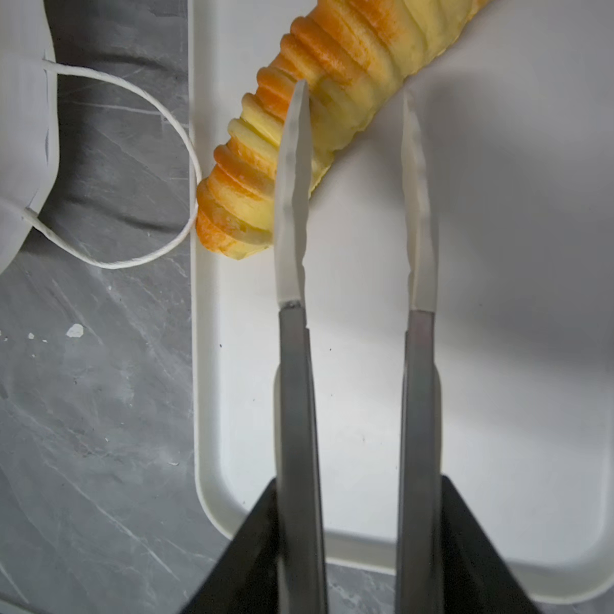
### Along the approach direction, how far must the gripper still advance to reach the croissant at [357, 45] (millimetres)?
About 104 mm, forward only.

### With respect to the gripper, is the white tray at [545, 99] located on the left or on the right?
Right.

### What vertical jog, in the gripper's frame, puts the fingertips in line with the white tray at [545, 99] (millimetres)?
Move 92 mm up.

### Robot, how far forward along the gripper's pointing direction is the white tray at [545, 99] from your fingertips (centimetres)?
11.8 cm ahead.

